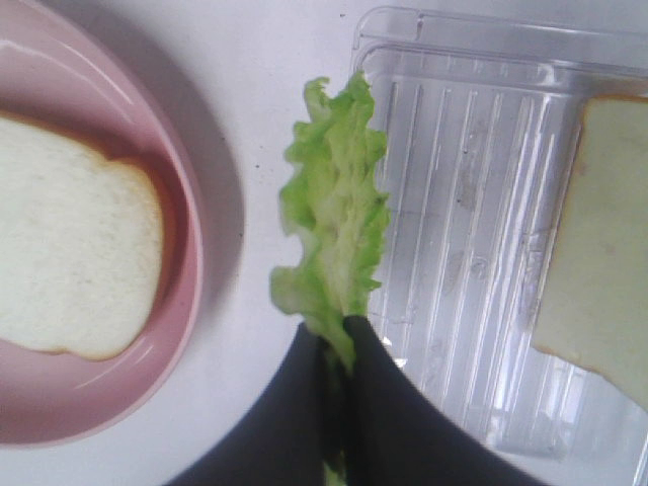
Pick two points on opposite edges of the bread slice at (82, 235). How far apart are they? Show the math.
Real size ≈ 9.7 cm
Endpoints: (82, 140), (82, 355)
Size in pixels = 355 − 140 = 215 px
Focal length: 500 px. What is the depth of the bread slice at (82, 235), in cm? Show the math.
Distance = focal length × real size ÷ size in pixels = 500 × 9.7 ÷ 215 = 22.6 cm
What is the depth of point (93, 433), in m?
0.240
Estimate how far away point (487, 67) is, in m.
0.212
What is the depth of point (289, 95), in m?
0.221
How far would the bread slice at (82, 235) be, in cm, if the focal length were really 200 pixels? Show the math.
Distance = focal length × real size ÷ size in pixels = 200 × 9.7 ÷ 215 = 9.0 cm
